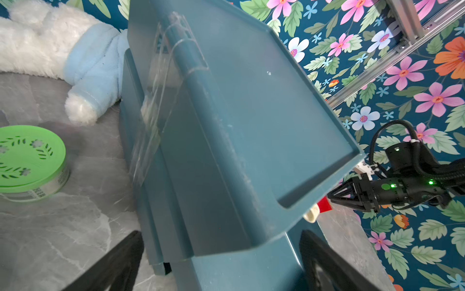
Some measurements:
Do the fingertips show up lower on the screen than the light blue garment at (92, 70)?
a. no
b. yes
b
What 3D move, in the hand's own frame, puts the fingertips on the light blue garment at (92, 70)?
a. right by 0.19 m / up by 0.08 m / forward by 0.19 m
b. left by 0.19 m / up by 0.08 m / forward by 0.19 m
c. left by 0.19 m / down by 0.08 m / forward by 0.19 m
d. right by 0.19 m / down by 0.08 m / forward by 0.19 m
b
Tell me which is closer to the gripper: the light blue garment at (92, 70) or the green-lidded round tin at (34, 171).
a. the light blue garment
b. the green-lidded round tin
b
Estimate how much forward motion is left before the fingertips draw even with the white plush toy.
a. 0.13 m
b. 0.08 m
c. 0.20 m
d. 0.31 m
c
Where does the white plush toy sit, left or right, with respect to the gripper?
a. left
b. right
a
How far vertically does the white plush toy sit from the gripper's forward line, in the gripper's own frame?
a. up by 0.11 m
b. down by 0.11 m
a
